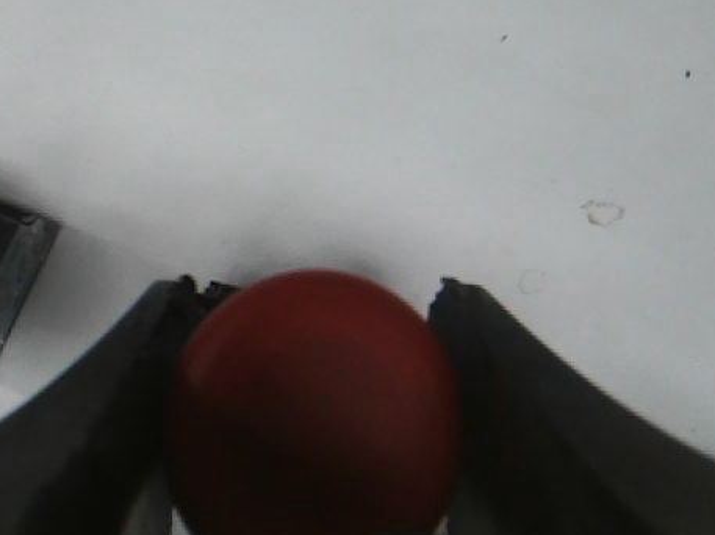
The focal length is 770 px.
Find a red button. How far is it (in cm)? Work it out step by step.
Position in the image: (315, 421)
Edge pixels: (169, 420), (459, 420)
Span in the image = 459 - 169 = 290 px
Real span ~ 3.7 cm
Distance = focal length * real span / span in the image = 770 * 3.7 / 290 = 9.8 cm
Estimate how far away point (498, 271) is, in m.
0.17
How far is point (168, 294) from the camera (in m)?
0.12
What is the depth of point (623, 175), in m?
0.18
